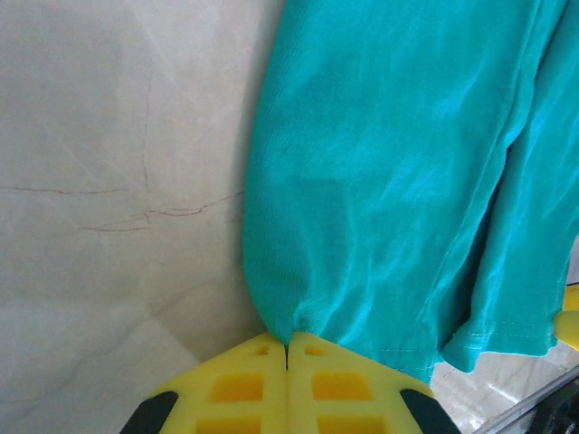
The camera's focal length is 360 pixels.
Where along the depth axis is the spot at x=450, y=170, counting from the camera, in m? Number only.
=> 0.12
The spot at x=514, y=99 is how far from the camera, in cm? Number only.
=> 12
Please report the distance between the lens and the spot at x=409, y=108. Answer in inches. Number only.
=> 4
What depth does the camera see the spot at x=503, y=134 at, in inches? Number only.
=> 5
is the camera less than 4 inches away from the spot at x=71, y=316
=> Yes
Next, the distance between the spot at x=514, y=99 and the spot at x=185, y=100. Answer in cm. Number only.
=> 12
